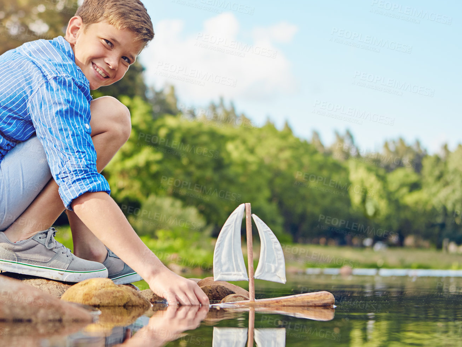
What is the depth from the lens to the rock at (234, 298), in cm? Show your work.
Edge pixels: (220, 300), (248, 297)
Actual size parallel to the image plane: about 15.0 cm
Size in the image = sqrt((248 - 220)^2 + (300 - 297)^2) = 28 px
Focal length: about 510 px
Distance from the camera = focal length * actual size / size in the image = 510 * 15.0 / 28 = 273.2 cm
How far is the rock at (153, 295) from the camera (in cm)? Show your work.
Edge pixels: (144, 289), (166, 304)
Actual size parallel to the image plane: about 13.9 cm
Size in the image = sqrt((166 - 144)^2 + (304 - 289)^2) = 27 px
Distance from the camera = focal length * actual size / size in the image = 510 * 13.9 / 27 = 262.6 cm
